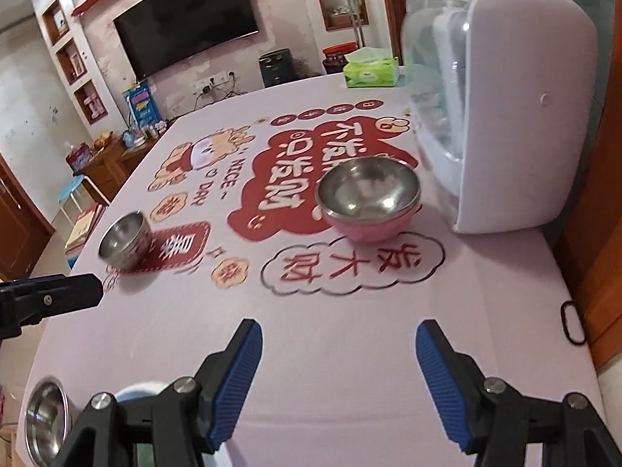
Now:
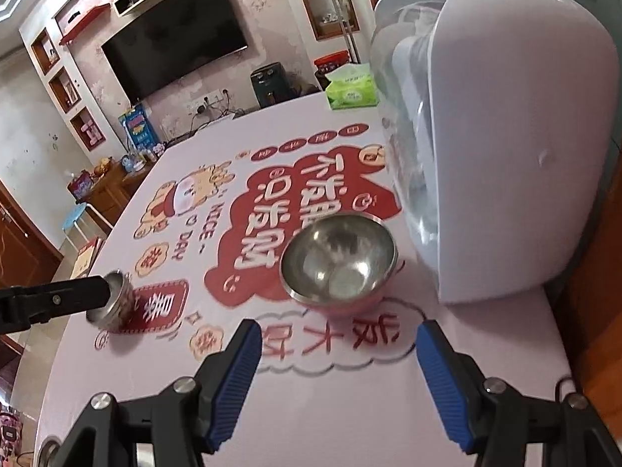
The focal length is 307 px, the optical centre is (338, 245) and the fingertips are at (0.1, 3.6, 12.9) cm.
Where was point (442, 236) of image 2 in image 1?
[465, 173]
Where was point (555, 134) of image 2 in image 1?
[553, 91]
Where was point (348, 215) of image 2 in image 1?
[376, 158]
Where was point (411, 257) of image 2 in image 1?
[429, 201]
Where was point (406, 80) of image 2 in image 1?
[443, 44]
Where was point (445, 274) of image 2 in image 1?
[464, 206]
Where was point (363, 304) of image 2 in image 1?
[393, 225]
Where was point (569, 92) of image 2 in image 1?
[563, 62]
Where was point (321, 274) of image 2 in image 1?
[351, 205]
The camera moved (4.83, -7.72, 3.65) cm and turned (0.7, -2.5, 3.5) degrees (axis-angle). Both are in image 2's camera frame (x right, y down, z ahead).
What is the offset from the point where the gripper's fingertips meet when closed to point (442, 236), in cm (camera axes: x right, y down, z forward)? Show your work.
Match in image 1: (465, 173)
Lens distortion: too large to triangulate
Estimated depth ≈ 21.0 cm
Right of the camera ≈ 7.4 cm
Down from the camera ≈ -0.6 cm
Offset = (right, down, depth) - fingertips = (7.4, -0.6, 21.0) - (0.1, 3.6, 12.9) = (7.3, -4.2, 8.1) cm
Would closing now pinch that exact spot? no
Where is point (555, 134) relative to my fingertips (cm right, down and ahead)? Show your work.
Match in image 1: (553, 91)
Lens distortion: too large to triangulate
Estimated depth ≈ 13.8 cm
Right of the camera ≈ 12.7 cm
Down from the camera ≈ -6.5 cm
Offset = (right, down, depth) - fingertips = (12.7, -6.5, 13.8) - (0.1, 3.6, 12.9) = (12.6, -10.1, 0.9) cm
Would closing now pinch that exact spot? no
